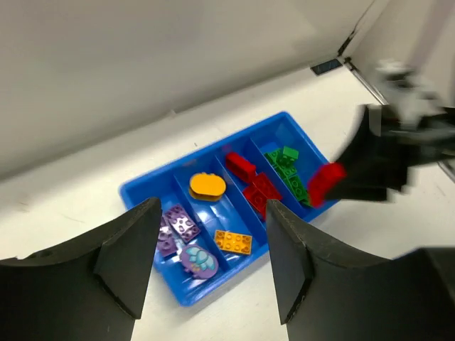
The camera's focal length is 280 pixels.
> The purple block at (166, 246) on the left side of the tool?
Yes
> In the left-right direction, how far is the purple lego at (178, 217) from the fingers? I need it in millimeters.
71 left
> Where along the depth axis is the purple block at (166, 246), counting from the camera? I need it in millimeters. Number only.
451
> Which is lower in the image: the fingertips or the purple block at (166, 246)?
The purple block at (166, 246)
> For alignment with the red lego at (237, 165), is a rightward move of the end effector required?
Yes
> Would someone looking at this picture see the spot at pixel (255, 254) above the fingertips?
No
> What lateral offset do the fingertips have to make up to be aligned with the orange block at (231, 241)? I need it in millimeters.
20 right
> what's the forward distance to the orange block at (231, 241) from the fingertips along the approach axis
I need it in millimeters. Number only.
128
